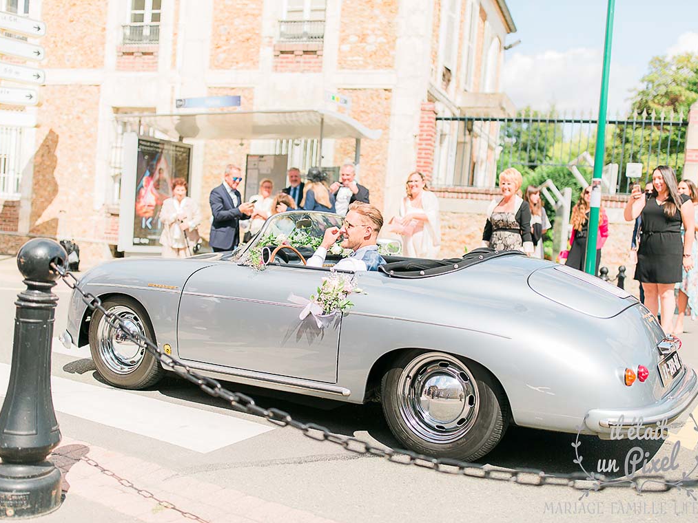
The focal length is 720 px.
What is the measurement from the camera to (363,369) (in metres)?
4.20

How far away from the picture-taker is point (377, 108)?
15.3m

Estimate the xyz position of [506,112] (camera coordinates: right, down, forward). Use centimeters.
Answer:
(444, -420, 2016)

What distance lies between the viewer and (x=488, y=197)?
14.1m

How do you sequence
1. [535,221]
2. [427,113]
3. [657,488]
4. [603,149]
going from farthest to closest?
[427,113] → [603,149] → [535,221] → [657,488]

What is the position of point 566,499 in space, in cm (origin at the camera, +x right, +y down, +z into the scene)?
(109, 120, 360)

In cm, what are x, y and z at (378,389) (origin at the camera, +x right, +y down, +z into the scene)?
(18, 78, 434)

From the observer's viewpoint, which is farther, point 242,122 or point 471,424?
point 242,122

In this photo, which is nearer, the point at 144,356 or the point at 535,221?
the point at 144,356

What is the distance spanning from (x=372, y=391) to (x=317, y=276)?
809mm

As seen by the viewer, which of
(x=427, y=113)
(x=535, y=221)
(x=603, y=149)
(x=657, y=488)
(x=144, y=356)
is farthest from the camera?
(x=427, y=113)

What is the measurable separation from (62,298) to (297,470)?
7808 mm

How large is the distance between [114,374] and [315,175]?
204 inches

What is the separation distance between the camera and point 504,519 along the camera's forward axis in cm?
333

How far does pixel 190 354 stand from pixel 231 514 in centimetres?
176

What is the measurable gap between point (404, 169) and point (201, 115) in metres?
4.31

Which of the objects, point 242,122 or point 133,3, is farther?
point 133,3

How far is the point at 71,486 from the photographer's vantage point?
352 centimetres

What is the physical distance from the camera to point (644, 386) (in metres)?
3.69

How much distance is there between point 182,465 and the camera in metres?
3.90

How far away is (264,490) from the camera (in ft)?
11.8

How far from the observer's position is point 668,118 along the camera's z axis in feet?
43.0

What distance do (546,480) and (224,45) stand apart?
14548 millimetres
